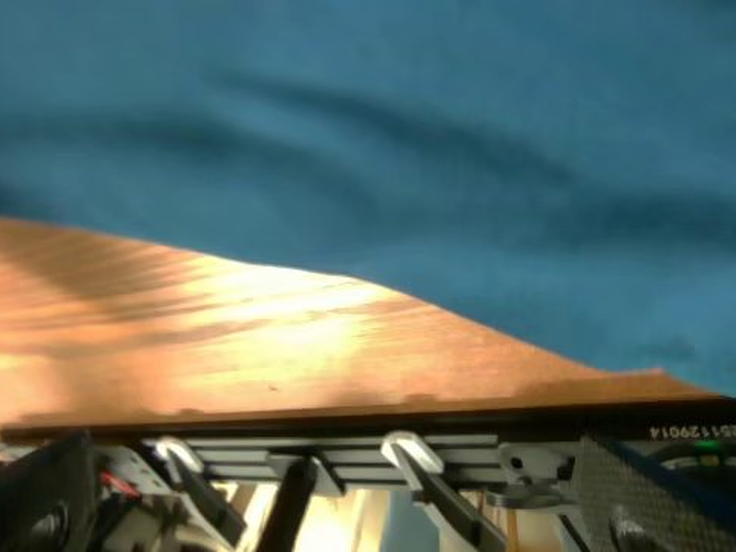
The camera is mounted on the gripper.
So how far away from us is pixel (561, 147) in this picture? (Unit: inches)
roughly 8 in

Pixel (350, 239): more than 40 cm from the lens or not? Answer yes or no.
no

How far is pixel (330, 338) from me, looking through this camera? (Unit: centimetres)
roughly 30 cm

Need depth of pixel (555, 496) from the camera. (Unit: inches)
roughly 12 in

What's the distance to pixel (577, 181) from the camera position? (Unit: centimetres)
roughly 20 cm

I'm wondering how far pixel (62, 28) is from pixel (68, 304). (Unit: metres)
roughly 0.20 m

